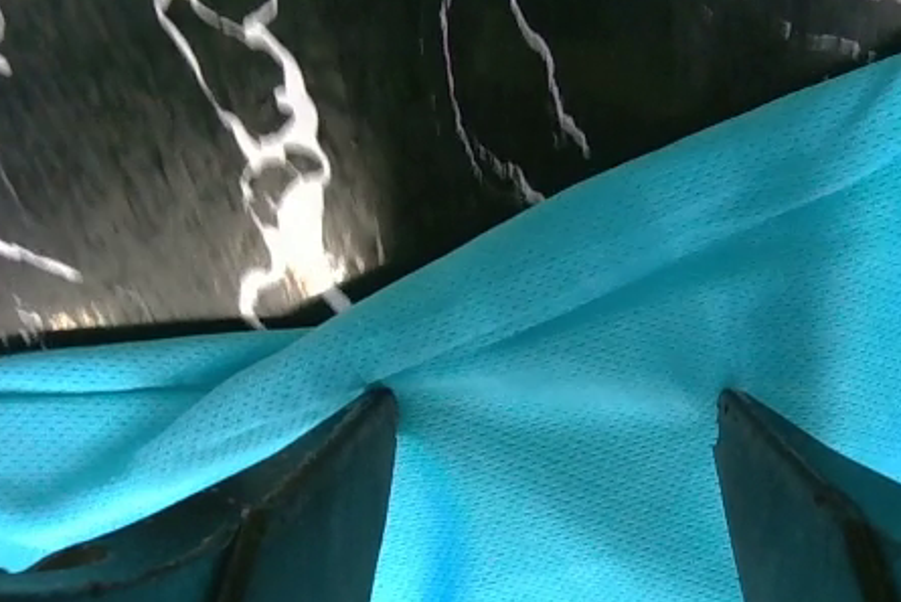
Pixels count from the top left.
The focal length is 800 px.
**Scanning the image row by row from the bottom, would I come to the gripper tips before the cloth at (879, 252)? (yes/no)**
yes

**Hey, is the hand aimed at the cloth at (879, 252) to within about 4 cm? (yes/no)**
no

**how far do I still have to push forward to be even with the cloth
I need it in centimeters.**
1.6 cm

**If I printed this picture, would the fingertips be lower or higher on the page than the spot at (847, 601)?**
higher

